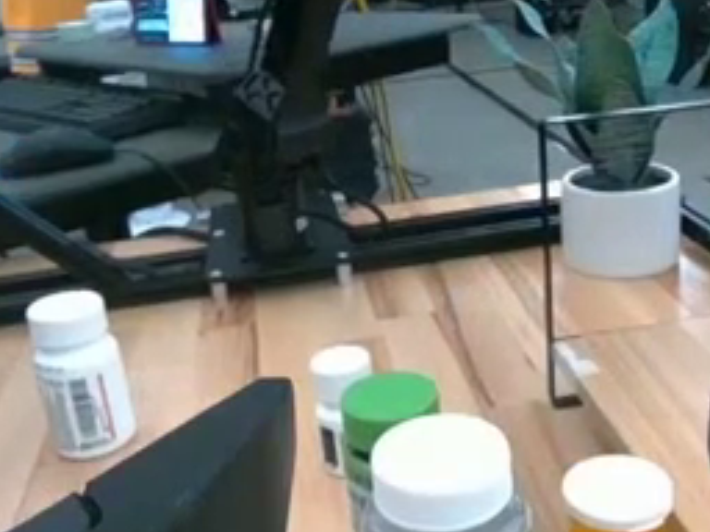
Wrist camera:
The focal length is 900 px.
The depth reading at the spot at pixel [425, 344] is 65 cm.
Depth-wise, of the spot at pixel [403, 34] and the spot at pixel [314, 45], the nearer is the spot at pixel [314, 45].
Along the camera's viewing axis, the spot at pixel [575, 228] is 73 cm out.
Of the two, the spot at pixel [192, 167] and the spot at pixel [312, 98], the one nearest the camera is the spot at pixel [312, 98].
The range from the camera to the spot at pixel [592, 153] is 71 cm.
